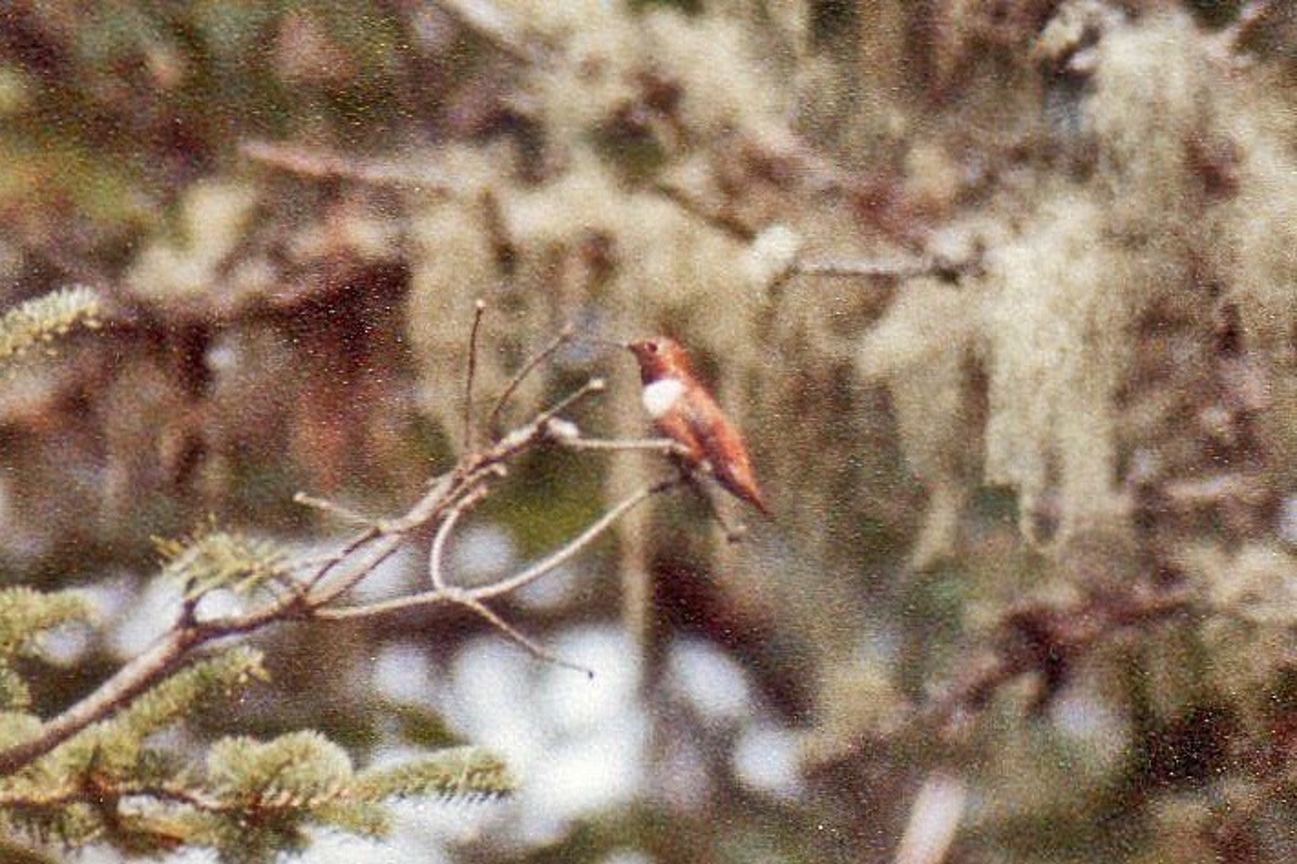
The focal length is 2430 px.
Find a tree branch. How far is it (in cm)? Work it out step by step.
Pixel: (472, 373)
Edge pixels: (464, 448), (479, 300)
Apparent span = √((479 - 464)² + (448 - 300)²) = 149 px
True span ≈ 5.2 cm
Depth = focal length · true span / apparent span = 2430 · 5.2 / 149 = 84.8 cm
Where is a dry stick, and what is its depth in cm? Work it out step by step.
Pixel: (510, 581)
Edge pixels: (320, 618), (678, 483)
Apparent span = √((678 - 320)² + (618 - 483)²) = 383 px
True span ≈ 13.0 cm
Depth = focal length · true span / apparent span = 2430 · 13.0 / 383 = 82.5 cm
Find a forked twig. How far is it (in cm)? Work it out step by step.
Pixel: (517, 634)
Edge pixels: (452, 594), (592, 678)
Apparent span = √((592 - 452)² + (678 - 594)²) = 163 px
True span ≈ 5.6 cm
Depth = focal length · true span / apparent span = 2430 · 5.6 / 163 = 83.5 cm
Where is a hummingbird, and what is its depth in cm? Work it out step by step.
Pixel: (693, 417)
Edge pixels: (638, 340), (762, 512)
Apparent span = √((762 - 638)² + (512 - 340)²) = 212 px
True span ≈ 7.4 cm
Depth = focal length · true span / apparent span = 2430 · 7.4 / 212 = 84.8 cm
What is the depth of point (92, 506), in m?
0.81
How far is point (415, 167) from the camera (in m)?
0.84
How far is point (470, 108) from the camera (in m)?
0.84
